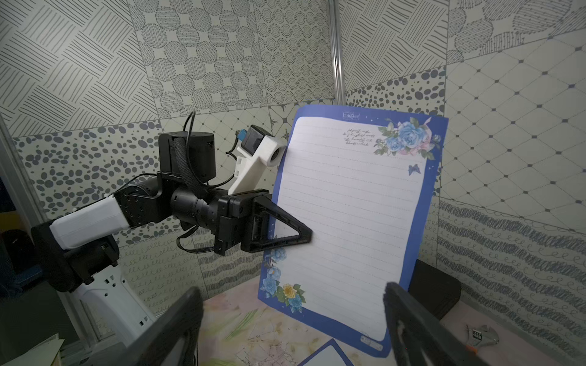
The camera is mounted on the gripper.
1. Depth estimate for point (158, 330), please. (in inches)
Depth: 2.7 inches.
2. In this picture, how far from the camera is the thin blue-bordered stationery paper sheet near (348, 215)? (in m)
Approximately 0.230 meters.
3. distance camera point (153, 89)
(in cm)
It's roughly 59.6 centimeters from the lens.
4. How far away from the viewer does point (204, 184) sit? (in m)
Depth: 0.270 meters.
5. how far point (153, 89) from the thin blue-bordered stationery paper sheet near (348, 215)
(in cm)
Just about 65.3 centimeters.
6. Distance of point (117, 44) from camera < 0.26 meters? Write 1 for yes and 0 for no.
0
